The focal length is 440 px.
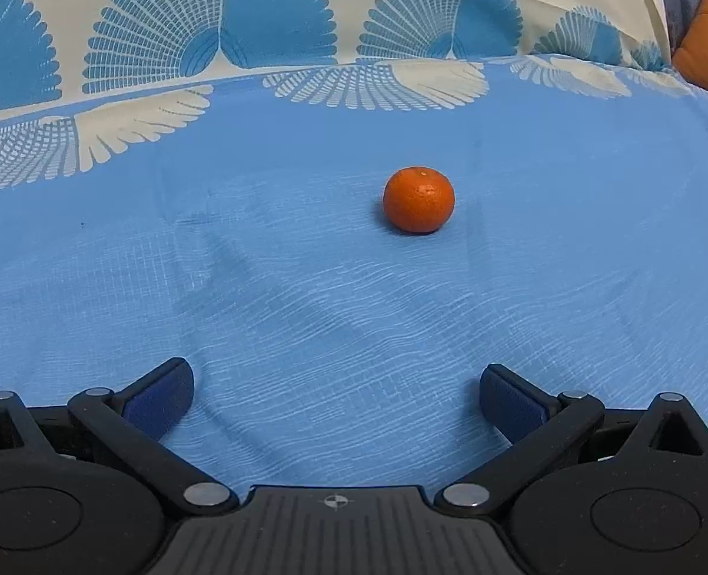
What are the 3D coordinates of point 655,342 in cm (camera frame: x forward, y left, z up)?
(16.7, -13.9, -2.7)

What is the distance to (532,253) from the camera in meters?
0.207

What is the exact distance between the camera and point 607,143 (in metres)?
0.337

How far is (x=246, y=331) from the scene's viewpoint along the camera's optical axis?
0.163 metres

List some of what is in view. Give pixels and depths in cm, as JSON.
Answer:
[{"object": "blue bedsheet", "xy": [282, 281], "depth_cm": 18.5}, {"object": "small orange tangerine", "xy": [419, 199], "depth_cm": 20.8}]

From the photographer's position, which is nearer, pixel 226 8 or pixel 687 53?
pixel 226 8

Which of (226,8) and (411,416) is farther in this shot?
(226,8)

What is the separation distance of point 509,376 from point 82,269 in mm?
189

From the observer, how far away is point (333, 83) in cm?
38.7

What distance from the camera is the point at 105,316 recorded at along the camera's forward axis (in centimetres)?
16.3

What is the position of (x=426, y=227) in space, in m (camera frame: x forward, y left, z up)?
(0.212, -0.035, 0.029)

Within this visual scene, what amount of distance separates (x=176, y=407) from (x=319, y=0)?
0.453 m

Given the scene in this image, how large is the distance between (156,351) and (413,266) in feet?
0.375

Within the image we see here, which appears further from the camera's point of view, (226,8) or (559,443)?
(226,8)

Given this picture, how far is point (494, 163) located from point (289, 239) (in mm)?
159

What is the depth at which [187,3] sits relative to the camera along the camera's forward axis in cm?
35.1

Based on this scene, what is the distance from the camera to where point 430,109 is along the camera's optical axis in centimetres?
35.4

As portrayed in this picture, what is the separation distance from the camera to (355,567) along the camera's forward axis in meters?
0.046
